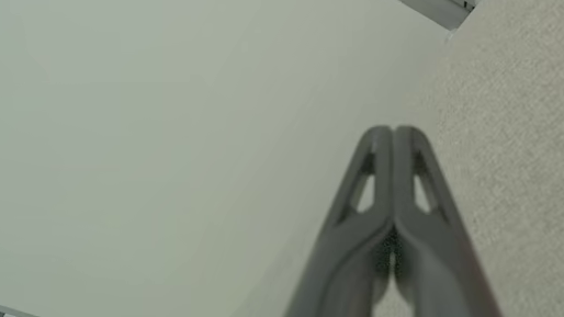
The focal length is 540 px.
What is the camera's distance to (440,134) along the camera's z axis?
334mm

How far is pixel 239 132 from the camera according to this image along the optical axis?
864 millimetres

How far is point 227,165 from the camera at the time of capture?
2.989 ft

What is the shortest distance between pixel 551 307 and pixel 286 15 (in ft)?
1.95

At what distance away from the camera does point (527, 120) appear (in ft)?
0.82

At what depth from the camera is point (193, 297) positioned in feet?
3.81

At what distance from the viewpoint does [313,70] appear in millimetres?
771

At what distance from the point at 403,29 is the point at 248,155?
330 millimetres

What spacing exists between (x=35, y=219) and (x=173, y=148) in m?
0.32

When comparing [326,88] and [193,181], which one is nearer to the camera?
[326,88]

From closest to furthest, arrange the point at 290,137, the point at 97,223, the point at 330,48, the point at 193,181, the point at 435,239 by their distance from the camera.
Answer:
the point at 435,239 < the point at 330,48 < the point at 290,137 < the point at 193,181 < the point at 97,223

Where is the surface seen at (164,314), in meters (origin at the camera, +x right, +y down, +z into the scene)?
(-0.234, 0.317, 1.211)

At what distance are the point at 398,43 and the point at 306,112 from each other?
181mm

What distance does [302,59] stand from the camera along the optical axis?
762mm

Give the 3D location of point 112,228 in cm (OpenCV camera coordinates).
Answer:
(-29.3, 12.0, 105.0)

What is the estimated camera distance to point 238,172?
0.92 metres

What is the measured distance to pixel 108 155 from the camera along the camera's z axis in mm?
932

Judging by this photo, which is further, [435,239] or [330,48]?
[330,48]

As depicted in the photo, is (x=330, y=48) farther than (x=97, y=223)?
No

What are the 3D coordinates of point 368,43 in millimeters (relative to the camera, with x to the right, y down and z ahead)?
(117, -161, 728)

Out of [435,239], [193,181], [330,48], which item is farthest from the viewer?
[193,181]

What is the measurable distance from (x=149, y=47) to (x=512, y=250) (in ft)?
2.17

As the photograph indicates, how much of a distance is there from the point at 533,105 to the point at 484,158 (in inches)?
1.55
